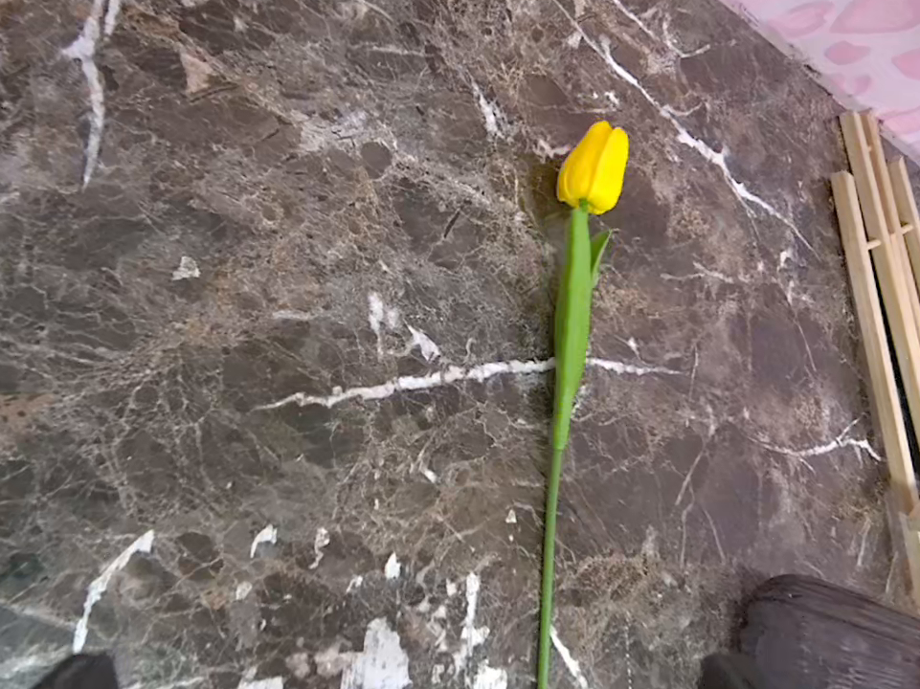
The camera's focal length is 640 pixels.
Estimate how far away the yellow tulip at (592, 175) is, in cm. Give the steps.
True size ~ 4.2 cm
Opposite edges: (583, 204), (609, 124)
Size in the image = sqrt((609 - 583)**2 + (204 - 124)**2) = 84 px
Depth = focal length * true size / size in the image = 640 * 4.2 / 84 = 32.0 cm
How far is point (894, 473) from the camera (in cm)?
54.4
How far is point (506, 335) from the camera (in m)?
0.33
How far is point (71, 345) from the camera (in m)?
0.22
